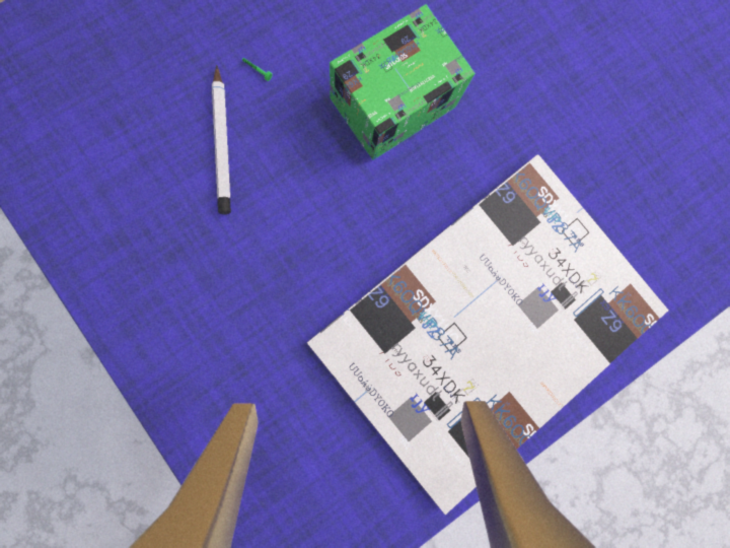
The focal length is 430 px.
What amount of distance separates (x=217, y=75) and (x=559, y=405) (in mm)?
387

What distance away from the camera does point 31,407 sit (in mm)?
1123

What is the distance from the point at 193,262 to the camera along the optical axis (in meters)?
0.347

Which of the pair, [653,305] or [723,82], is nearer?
[653,305]

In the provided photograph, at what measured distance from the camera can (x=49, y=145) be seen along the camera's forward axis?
1.142 ft

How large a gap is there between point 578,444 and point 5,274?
5.371 ft

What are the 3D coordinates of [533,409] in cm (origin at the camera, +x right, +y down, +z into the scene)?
(13.5, 10.8, 34.3)

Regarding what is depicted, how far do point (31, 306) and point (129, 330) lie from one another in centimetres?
107.0

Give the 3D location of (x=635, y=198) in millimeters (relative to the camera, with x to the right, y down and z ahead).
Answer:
(238, -67, 379)

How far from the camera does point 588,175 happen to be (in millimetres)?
378

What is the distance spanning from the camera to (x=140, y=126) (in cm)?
35.5

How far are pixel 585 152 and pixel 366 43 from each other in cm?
21.3

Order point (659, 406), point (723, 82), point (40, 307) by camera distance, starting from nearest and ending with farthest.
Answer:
point (723, 82) < point (40, 307) < point (659, 406)

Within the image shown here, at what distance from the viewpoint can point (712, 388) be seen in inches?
49.50

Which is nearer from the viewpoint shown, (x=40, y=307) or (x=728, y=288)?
(x=728, y=288)

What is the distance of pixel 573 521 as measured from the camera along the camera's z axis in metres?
1.194

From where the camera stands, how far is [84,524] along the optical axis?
1.106 metres
